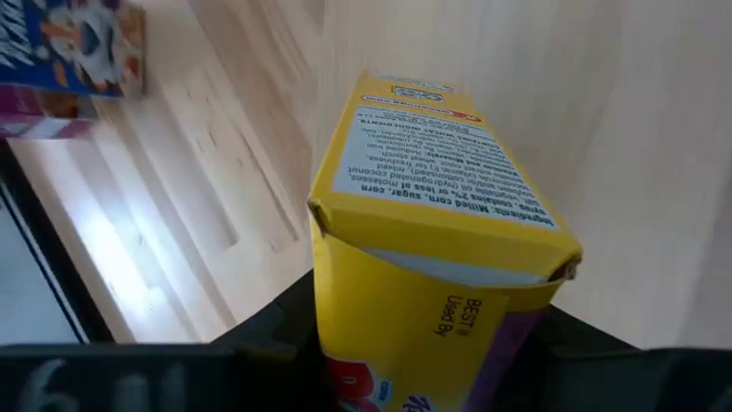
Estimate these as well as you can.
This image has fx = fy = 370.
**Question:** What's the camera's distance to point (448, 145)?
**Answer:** 0.080 meters.

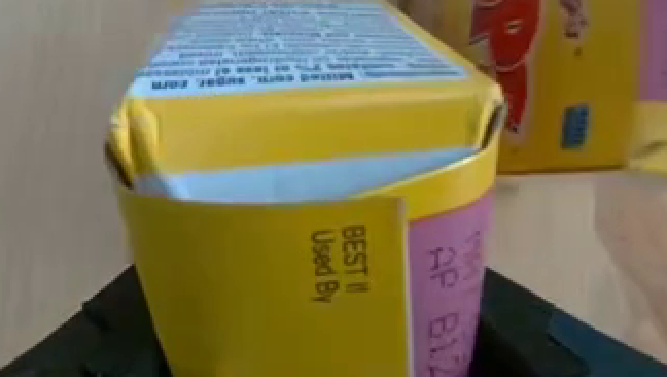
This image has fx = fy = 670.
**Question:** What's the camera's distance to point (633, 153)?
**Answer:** 0.090 meters.

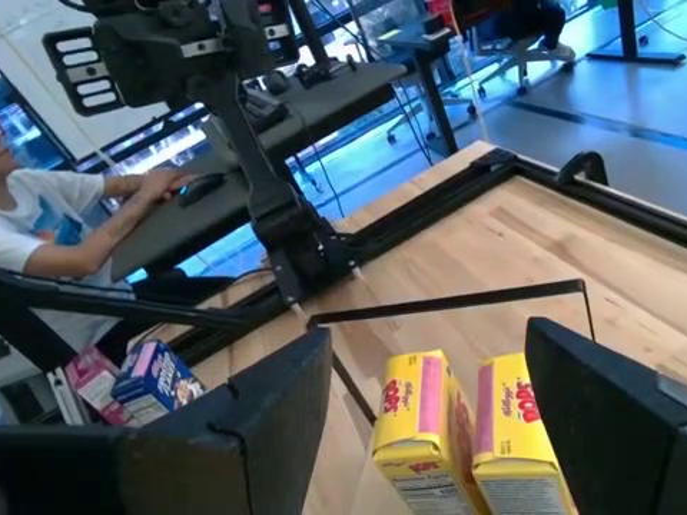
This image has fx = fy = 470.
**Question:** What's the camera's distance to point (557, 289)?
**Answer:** 0.276 meters.

